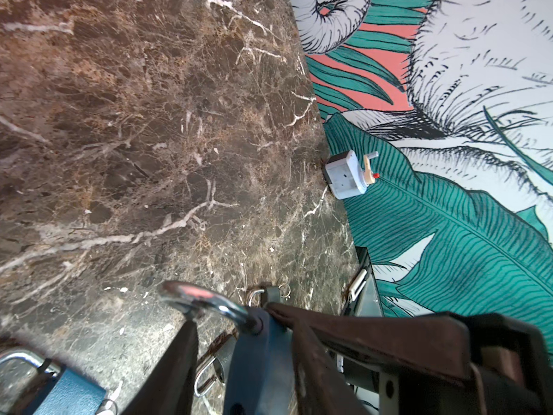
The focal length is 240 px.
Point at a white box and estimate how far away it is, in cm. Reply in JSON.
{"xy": [346, 175], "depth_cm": 49.1}
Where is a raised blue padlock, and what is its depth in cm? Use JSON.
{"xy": [258, 369], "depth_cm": 9.8}
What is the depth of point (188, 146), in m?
0.260
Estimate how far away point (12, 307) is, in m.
0.145
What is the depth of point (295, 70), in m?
0.483
